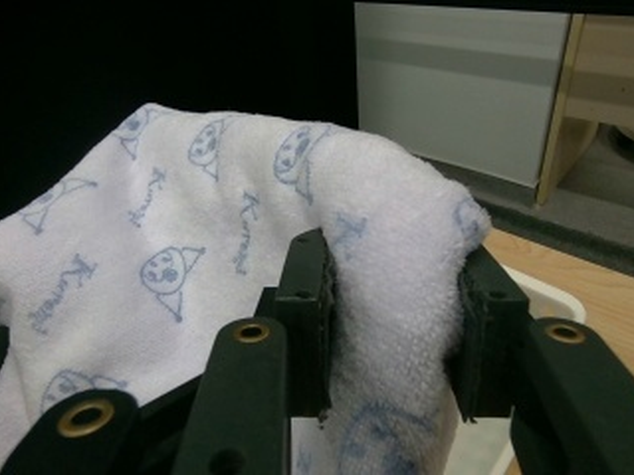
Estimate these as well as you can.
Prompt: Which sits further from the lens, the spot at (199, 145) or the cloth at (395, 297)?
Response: The spot at (199, 145).

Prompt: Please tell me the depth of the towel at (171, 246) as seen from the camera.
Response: 15.1cm.

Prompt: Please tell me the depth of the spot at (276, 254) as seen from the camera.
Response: 12.5cm.

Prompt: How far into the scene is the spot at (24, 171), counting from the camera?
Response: 86.8cm.

